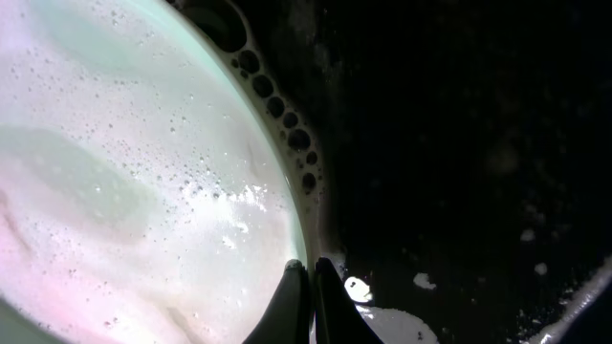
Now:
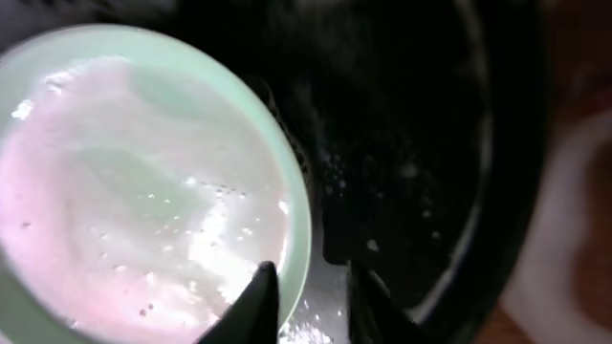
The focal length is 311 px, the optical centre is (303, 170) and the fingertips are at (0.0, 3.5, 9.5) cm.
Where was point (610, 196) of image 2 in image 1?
out of view
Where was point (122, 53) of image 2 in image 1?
out of view
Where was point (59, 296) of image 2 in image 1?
[23, 296]
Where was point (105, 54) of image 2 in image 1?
out of view
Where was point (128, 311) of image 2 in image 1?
[93, 320]
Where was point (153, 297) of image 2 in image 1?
[115, 310]
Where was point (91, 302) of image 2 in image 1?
[55, 306]
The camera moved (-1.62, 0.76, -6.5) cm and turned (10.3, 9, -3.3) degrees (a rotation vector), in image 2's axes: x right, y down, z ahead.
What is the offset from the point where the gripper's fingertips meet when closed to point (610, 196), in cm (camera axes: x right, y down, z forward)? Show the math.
Match in image 1: out of view, so can't triangulate
Depth ≈ 15.1 cm
Right of the camera ≈ 15.1 cm
Down from the camera ≈ 1.3 cm
Offset = (right, down, depth) − fingertips = (15.1, 1.3, 15.1) − (0.0, 3.5, 9.5) = (15.1, -2.2, 5.6) cm
Between the fingers? no
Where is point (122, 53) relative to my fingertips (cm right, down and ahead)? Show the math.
Match in image 1: out of view, so can't triangulate
Depth ≈ 14.4 cm
Right of the camera = (x − centre x) × depth ÷ focal length = (122 − 303) × 14.4 ÷ 311 = -8.4 cm
Down from the camera = (y − centre y) × depth ÷ focal length = (53 − 170) × 14.4 ÷ 311 = -5.4 cm
Offset = (right, down, depth) − fingertips = (-8.4, -5.4, 14.4) − (0.0, 3.5, 9.5) = (-8.4, -8.9, 4.9) cm
Between the fingers? no
